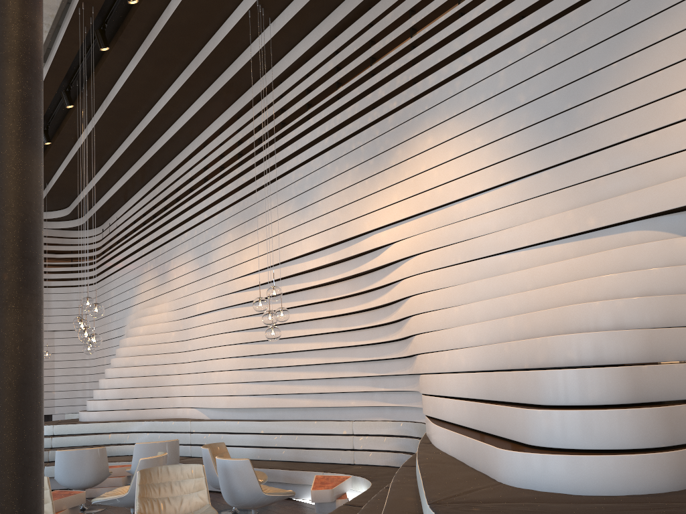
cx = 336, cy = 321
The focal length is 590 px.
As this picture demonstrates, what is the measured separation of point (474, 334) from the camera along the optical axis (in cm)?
437

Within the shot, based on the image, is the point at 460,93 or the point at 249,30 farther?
the point at 249,30

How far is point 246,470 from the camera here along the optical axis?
5.33 meters

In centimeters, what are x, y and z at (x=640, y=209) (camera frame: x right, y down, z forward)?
(189, -69, 366)

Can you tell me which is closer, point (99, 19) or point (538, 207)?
point (538, 207)

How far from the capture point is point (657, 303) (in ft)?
10.2

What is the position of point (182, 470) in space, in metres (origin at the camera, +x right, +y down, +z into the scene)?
(-1.33, 1.30, 5.13)

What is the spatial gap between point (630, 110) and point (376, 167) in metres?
2.51

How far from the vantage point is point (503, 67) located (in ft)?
15.1

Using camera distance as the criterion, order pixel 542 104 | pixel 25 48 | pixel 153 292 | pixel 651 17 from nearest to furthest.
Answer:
pixel 25 48, pixel 651 17, pixel 542 104, pixel 153 292

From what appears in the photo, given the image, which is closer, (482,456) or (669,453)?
(669,453)

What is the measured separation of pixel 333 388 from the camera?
7.28 metres

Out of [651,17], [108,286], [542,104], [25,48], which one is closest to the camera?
[25,48]

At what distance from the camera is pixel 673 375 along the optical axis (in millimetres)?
2759

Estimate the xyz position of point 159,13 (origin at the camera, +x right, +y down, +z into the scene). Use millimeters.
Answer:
(-2150, -3733, 7173)

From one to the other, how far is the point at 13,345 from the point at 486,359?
9.16 feet

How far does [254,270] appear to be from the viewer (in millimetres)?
7758

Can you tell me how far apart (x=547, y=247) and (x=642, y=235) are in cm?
67

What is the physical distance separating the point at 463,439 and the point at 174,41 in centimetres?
644

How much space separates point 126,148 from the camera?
10266mm

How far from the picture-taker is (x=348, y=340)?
6.90 meters

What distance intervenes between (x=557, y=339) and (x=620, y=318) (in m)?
0.36

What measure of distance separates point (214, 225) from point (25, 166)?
20.0ft
